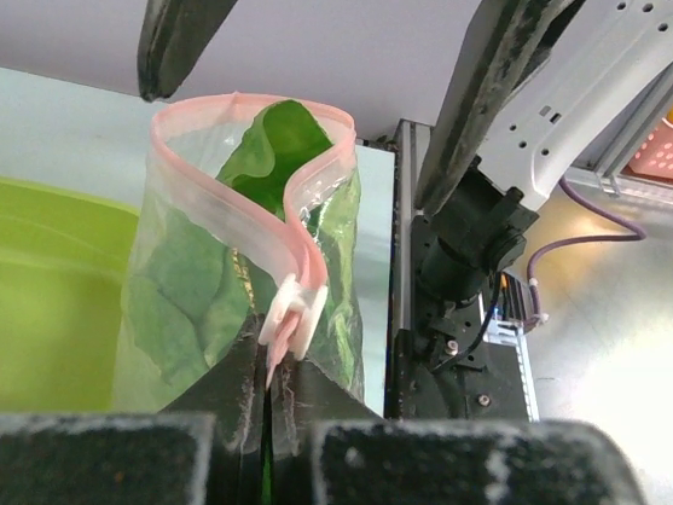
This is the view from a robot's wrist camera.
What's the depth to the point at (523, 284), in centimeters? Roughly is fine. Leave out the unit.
60

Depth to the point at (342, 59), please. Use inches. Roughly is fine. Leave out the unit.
28

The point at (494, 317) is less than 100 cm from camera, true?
yep

